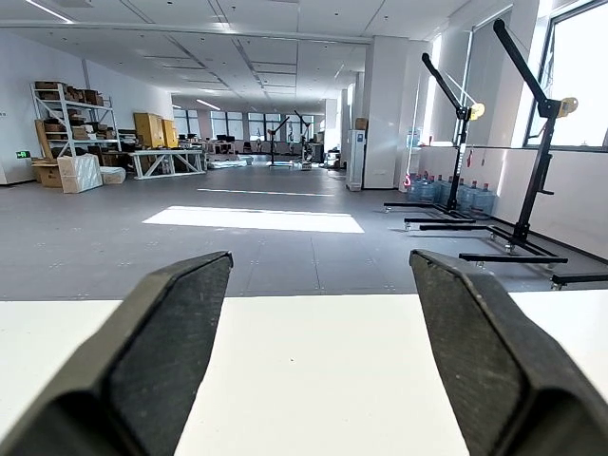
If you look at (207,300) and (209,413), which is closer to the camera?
(207,300)

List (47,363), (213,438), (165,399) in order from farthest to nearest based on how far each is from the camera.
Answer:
(47,363) → (213,438) → (165,399)

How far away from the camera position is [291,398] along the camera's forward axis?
249mm

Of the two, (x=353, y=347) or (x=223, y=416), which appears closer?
(x=223, y=416)

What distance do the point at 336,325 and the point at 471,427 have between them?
11.37 inches

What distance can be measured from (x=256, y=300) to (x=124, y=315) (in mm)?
344

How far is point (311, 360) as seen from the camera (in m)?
0.293

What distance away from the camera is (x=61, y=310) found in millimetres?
361

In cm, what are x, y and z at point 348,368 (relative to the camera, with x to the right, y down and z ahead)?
(3.2, 12.4, 28.5)

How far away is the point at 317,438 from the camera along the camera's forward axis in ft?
0.709

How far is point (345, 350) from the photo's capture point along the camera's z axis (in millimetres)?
309

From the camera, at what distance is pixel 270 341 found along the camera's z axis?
317 mm

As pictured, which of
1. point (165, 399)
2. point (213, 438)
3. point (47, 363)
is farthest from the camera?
point (47, 363)

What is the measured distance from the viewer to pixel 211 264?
8.6cm

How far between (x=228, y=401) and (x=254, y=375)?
0.033 metres

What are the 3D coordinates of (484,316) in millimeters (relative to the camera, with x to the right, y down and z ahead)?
(35, 16, 61)

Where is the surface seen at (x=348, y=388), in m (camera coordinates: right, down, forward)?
(0.029, 0.132, 0.262)

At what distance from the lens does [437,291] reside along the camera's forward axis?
0.083 meters

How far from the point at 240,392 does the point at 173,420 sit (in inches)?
8.28

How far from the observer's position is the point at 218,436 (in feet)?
0.708

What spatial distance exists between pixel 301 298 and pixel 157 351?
348 mm

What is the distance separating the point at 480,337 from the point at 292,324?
0.304m

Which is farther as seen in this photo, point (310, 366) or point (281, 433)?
point (310, 366)
